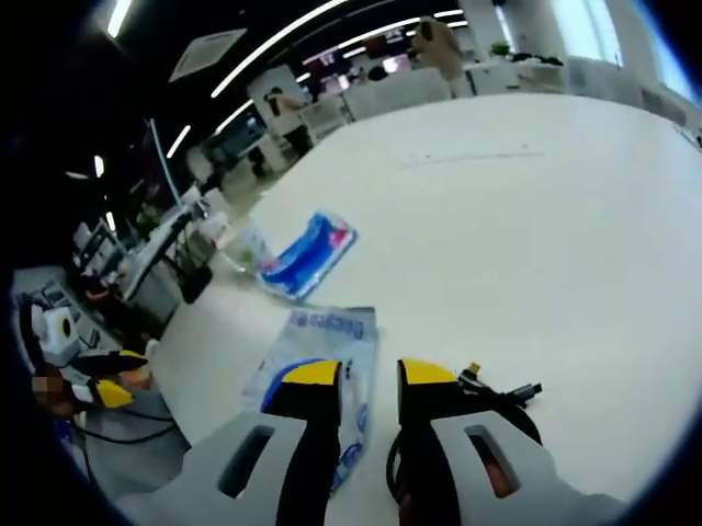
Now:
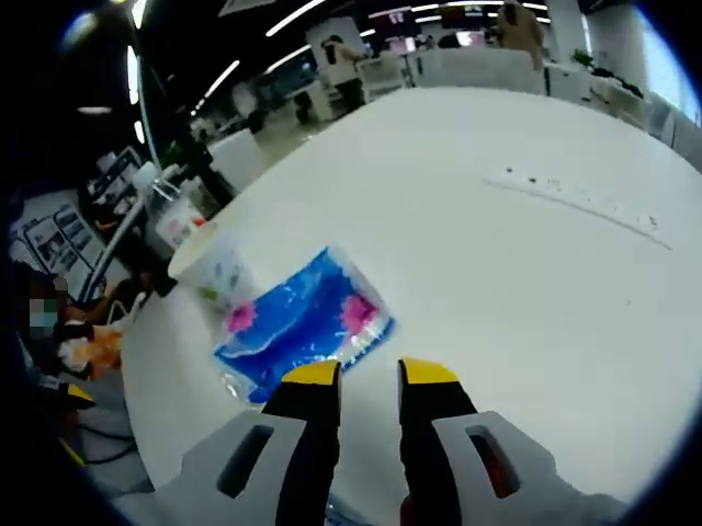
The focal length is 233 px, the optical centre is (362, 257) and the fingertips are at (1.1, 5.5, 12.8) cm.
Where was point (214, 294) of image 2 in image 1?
[250, 255]
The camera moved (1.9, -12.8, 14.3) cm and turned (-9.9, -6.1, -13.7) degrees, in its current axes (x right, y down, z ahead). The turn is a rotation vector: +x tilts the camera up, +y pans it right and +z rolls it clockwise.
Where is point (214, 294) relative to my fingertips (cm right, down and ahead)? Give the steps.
Match in image 1: (250, 255)
Lens distortion: too large to triangulate
Estimated depth ≈ 18.7 cm
Right of the camera ≈ -14.1 cm
Down from the camera ≈ 3.5 cm
From the fingertips = (right, down, depth) − fingertips = (-14.1, 3.5, 18.7) − (1.1, 5.5, 12.8) = (-15.2, -2.0, 5.9) cm
Would the fingertips close on that exact spot? no
